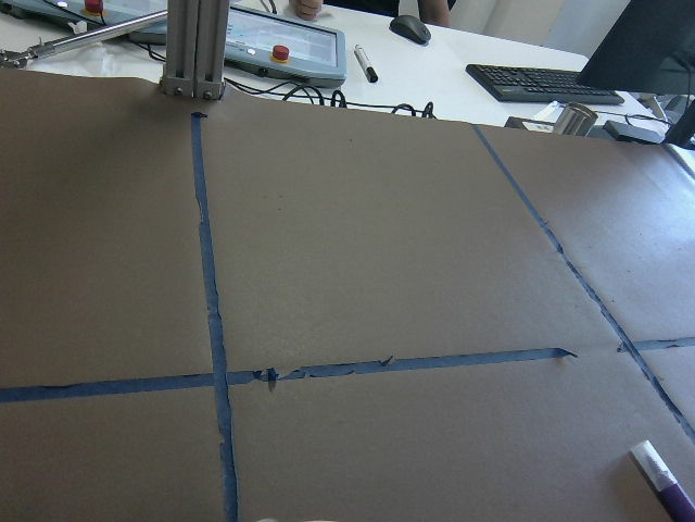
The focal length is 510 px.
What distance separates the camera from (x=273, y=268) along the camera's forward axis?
0.445 meters

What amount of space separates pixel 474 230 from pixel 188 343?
1.117 feet

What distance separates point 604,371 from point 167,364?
0.380 meters

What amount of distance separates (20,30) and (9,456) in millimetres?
766

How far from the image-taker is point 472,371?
42.4 cm

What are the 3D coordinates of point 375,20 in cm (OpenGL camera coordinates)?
(6.9, 61.6, -127.7)

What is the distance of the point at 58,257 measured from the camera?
39.3 cm

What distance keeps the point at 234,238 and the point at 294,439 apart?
7.72 inches

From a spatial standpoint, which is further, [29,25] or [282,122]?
[29,25]

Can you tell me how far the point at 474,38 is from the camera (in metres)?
1.385

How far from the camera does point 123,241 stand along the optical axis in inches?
16.58

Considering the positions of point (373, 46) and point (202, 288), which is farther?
point (373, 46)

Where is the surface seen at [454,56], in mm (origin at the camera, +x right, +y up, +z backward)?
(263, 514, -1250)

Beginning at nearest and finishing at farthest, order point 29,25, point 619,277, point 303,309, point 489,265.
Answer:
point 303,309 → point 489,265 → point 619,277 → point 29,25

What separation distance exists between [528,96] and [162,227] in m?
0.979

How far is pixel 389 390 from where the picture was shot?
0.388 meters

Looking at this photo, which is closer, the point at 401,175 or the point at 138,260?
the point at 138,260

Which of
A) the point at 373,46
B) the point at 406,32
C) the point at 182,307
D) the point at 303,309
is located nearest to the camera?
the point at 182,307

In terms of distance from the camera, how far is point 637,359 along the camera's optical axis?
49.1 cm

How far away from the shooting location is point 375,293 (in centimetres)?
45.8

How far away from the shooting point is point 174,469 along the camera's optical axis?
30.7cm

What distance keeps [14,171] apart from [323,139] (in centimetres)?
32.2

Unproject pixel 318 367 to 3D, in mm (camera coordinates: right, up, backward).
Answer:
(-22, -79, -386)
